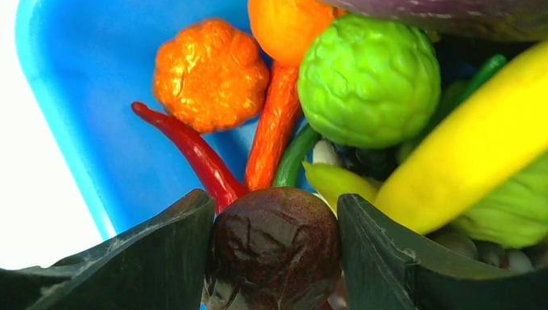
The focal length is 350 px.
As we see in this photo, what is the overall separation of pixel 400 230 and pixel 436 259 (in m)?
0.023

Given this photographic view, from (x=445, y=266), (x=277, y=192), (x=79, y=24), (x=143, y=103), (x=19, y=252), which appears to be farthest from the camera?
(x=19, y=252)

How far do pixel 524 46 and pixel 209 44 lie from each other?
0.165 m

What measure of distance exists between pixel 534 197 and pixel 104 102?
22.9 centimetres

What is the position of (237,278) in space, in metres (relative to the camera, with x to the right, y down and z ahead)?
(-0.012, 0.041, 0.116)

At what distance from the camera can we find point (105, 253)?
77 millimetres

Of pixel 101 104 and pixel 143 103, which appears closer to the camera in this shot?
pixel 101 104

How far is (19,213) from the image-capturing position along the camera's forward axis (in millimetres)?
334

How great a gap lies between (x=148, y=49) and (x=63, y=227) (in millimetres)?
200

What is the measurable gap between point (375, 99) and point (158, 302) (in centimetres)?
11.9

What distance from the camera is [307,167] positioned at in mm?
196

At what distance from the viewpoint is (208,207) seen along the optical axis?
13.0cm

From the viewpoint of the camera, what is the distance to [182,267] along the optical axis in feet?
0.334

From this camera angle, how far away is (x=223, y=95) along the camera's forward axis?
23.1 cm

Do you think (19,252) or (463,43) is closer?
(463,43)

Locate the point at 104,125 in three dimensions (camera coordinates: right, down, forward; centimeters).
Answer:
(-9.3, -1.6, 19.3)

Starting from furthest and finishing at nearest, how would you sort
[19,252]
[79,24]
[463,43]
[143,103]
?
[19,252] > [143,103] > [79,24] > [463,43]

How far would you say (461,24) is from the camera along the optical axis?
133mm

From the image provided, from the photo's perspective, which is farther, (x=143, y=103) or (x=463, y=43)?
(x=143, y=103)

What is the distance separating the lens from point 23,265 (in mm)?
338

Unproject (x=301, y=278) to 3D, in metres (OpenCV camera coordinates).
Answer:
(0.009, 0.041, 0.116)

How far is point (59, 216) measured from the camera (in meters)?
0.326

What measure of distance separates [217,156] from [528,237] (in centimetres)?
19.0
